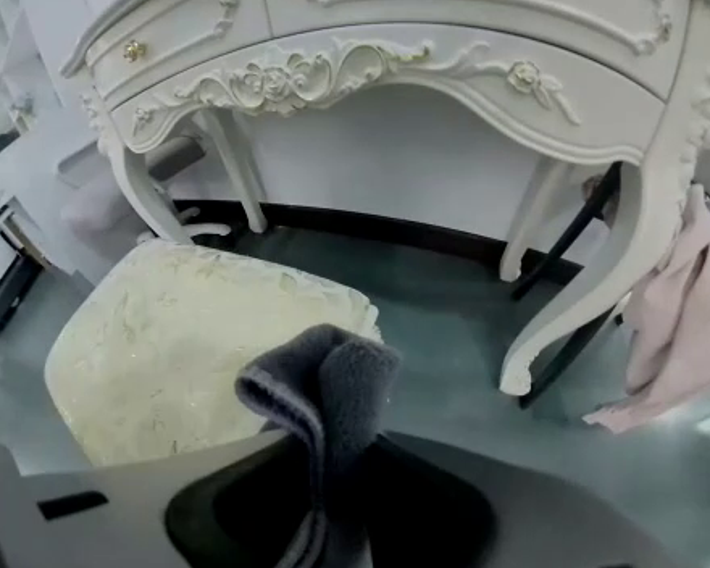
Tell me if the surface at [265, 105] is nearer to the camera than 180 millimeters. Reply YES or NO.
NO

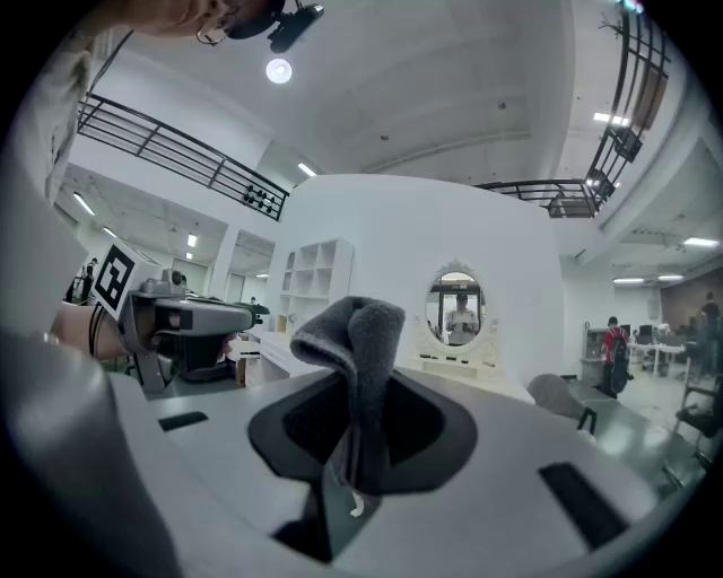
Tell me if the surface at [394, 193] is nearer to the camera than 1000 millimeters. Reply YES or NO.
NO

